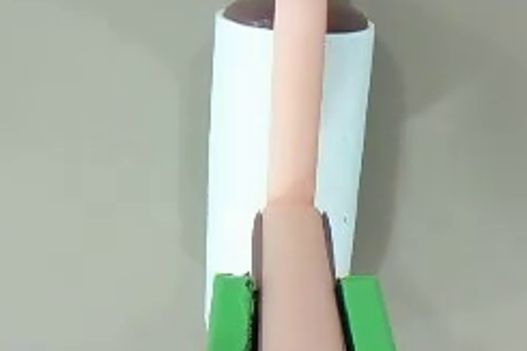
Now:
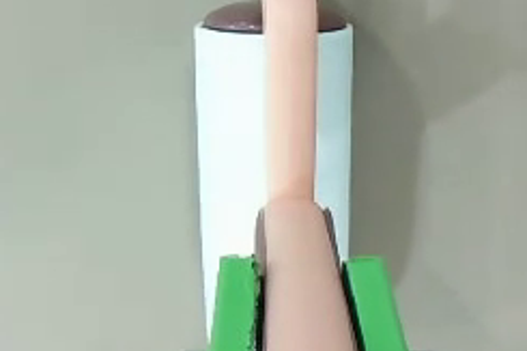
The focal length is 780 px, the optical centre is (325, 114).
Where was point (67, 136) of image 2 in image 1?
[523, 158]
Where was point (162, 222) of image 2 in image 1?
out of view
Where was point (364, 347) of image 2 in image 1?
on the gripper
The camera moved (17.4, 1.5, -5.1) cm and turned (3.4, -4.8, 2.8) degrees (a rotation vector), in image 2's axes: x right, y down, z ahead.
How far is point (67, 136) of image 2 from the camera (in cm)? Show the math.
Match in image 1: (523, 158)
Lens distortion: too large to triangulate
Depth: about 27.5 cm
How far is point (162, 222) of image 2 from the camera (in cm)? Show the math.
Match in image 1: out of view, so can't triangulate
Depth: about 27.2 cm
